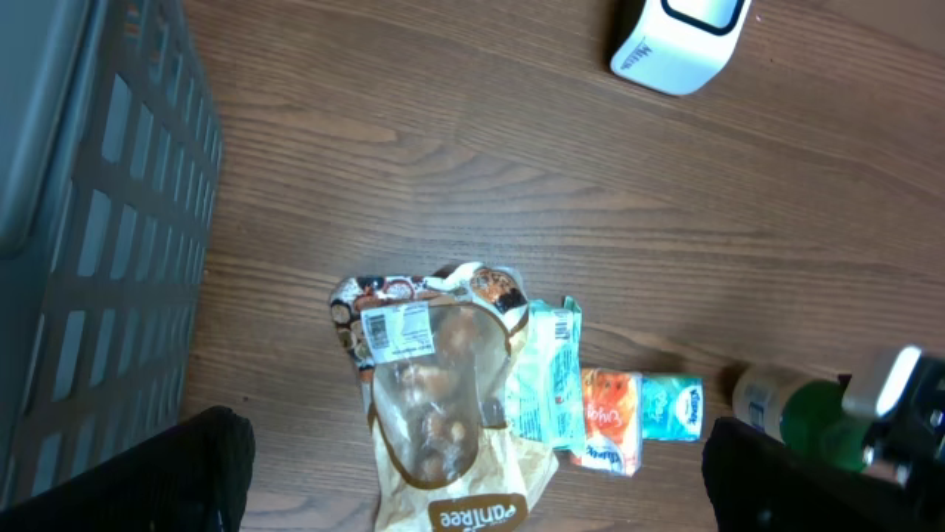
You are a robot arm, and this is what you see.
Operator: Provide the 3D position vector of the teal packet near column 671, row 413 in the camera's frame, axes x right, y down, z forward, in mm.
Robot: (165, 122, 400)
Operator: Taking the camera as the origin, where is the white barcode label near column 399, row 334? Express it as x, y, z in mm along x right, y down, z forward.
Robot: (-53, 47, 337)
